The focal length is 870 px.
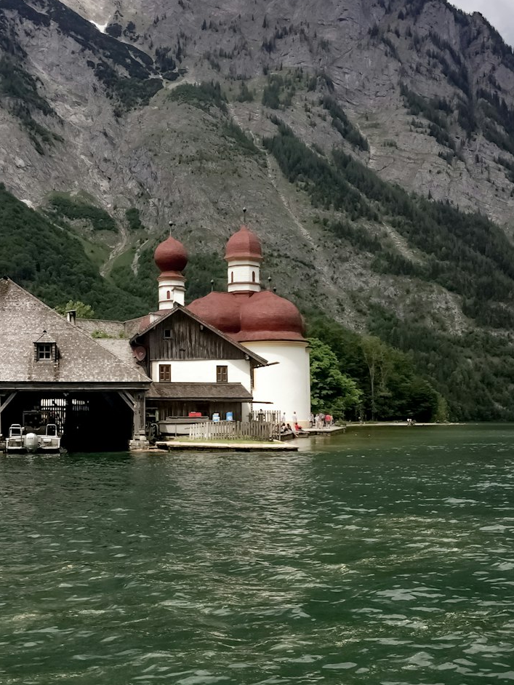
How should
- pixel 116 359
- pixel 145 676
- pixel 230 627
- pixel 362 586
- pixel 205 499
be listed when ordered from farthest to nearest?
1. pixel 116 359
2. pixel 205 499
3. pixel 362 586
4. pixel 230 627
5. pixel 145 676

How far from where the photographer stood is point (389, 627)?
12.2 m

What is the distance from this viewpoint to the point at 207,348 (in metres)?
61.8

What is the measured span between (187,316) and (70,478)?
1145 inches

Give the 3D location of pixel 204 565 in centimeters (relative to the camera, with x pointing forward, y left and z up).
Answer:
(1644, 101, -428)

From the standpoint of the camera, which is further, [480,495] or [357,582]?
[480,495]

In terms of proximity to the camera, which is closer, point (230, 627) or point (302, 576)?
point (230, 627)

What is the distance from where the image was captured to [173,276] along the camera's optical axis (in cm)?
7902

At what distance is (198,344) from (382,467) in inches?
964

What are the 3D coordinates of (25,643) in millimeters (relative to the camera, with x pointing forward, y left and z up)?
(11285, 3082, -4004)

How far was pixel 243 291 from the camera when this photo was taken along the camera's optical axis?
78671mm

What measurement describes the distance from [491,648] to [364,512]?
1317 cm

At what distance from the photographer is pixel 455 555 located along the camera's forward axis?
17.6 metres

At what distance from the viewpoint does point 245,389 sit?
2398 inches

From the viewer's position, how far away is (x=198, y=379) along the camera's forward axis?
203 ft

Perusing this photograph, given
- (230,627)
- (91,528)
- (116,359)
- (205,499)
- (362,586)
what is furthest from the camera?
(116,359)

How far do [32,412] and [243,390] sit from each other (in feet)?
48.2

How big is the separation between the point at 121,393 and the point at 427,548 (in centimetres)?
3629

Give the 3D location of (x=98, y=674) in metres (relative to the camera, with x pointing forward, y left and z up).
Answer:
(10.10, 1.89, -3.95)

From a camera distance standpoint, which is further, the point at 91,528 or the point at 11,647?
the point at 91,528

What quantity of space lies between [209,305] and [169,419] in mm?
19809

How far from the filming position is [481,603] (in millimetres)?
13513

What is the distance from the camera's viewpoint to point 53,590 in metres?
14.4
